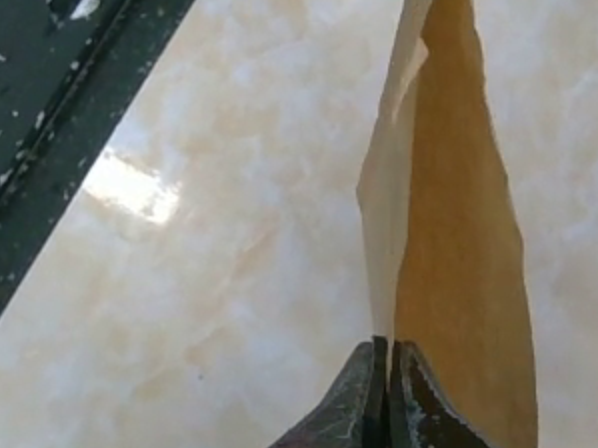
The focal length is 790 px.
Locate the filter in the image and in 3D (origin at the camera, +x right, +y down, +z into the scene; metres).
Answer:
(459, 193), at (0.032, -0.006, 0.157)

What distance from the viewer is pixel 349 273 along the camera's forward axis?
1.022 ft

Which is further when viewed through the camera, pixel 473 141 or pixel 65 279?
pixel 65 279

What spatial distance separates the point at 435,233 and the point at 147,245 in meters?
0.161

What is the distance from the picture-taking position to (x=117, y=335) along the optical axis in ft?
0.954

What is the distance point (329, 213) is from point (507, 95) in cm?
9.5

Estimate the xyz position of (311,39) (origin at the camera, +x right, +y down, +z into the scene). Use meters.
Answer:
(0.005, -0.072, 0.312)

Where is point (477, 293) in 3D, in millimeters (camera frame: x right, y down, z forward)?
(37, 14, 159)

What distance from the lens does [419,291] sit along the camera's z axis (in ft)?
0.508

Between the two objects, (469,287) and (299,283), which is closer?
(469,287)

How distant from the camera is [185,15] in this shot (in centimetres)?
30.2

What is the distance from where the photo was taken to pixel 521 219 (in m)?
0.330

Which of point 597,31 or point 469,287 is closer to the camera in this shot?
point 469,287

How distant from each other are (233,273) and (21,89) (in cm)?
9.7

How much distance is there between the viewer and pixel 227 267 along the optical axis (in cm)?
30.1

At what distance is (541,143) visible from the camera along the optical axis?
334mm

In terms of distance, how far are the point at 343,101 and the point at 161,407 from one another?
13.6 cm

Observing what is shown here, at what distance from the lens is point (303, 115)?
31.0cm
